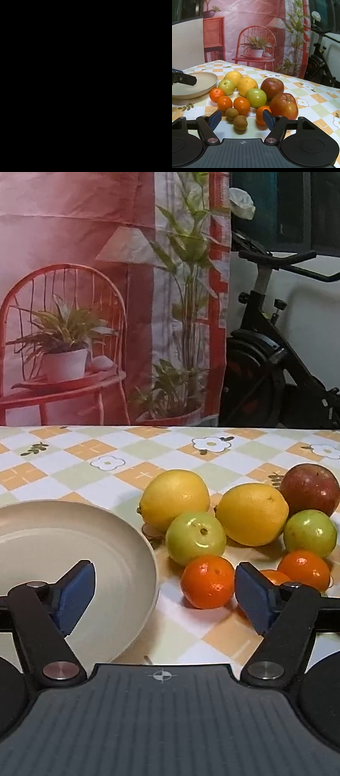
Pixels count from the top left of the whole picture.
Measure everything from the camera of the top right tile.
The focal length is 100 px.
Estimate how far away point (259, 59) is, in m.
1.001
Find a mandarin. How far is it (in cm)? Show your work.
Pixel: (260, 114)
Edge pixels: (257, 123), (266, 105)
Span in pixels = √((266 - 257)² + (123 - 105)²) = 20 px
Real span ≈ 3.9 cm
Distance from the camera = focal length · real span / span in pixels = 100 · 3.9 / 20 = 19.5 cm
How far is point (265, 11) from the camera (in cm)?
76.4
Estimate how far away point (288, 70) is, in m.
1.101
